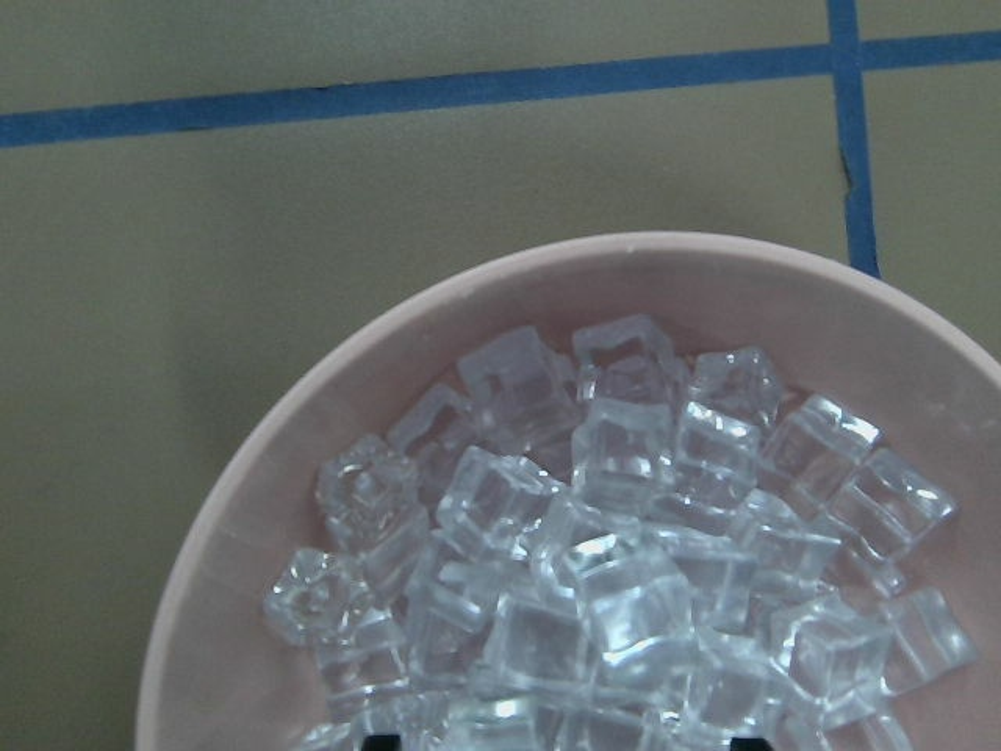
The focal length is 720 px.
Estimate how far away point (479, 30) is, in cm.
23.0
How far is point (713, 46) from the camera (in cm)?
23.6
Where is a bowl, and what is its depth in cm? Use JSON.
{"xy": [224, 687], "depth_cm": 15.7}
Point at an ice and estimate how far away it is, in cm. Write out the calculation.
Pixel: (623, 449)
Endpoints: (623, 402), (623, 512)
Size in the image = 512 - 402 = 110 px
Real size ≈ 2.7 cm
Distance = focal length · real size / size in the image = 720 · 2.7 / 110 = 17.7 cm
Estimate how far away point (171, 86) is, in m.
0.224
